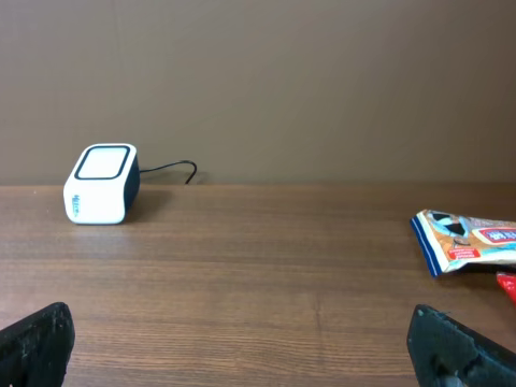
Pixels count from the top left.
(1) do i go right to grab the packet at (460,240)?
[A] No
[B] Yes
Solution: B
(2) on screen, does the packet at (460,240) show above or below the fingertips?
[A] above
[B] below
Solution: A
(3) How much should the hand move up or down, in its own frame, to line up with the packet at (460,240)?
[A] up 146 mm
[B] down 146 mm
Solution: B
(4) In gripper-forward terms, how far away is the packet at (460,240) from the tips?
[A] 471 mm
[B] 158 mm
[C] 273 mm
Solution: C
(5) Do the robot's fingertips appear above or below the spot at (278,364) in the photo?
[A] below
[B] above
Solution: B
